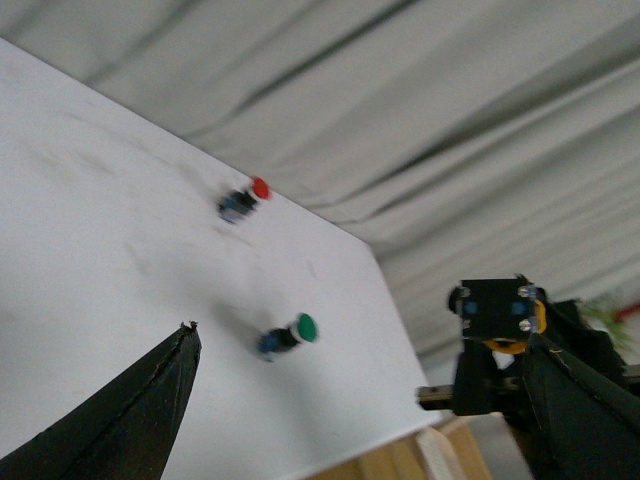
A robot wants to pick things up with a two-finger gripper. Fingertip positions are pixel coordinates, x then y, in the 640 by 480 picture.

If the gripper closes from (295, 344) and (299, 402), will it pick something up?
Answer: No

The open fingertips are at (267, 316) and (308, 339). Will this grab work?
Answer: Yes

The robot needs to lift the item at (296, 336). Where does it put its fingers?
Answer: [[279, 315], [300, 358]]

